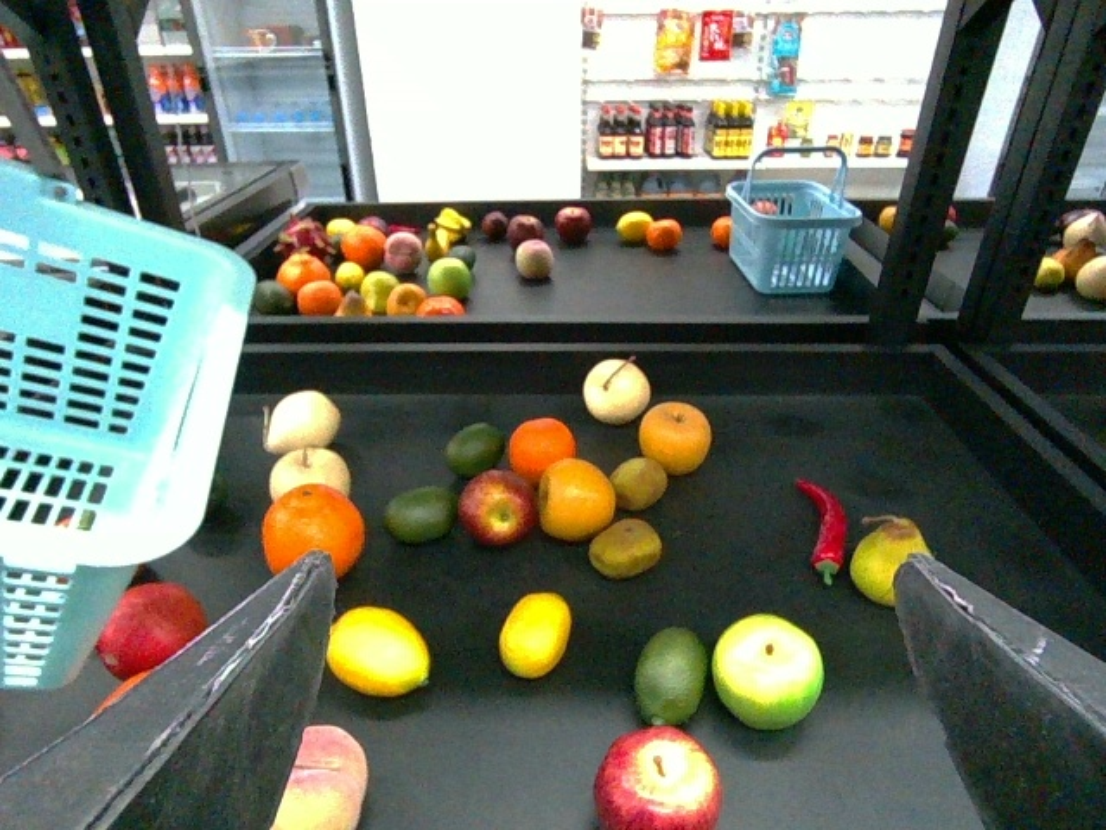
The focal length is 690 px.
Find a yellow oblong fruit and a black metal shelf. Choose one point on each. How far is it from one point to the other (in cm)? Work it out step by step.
Yellow oblong fruit: at (538, 633), depth ≈ 56.7 cm
Black metal shelf: at (761, 433), depth ≈ 89.7 cm
Gap across the image ≈ 32.6 cm
Depth gap = 89.7 - 56.7 = 33.0 cm
Total distance = √(gap across the image² + depth gap²) = √(32.6² + 33.0²) = 46.4 cm
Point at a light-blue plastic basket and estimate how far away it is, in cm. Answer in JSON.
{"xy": [104, 379], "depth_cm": 53.6}
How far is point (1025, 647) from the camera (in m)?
0.076
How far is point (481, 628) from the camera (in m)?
0.628
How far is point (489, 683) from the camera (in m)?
0.578
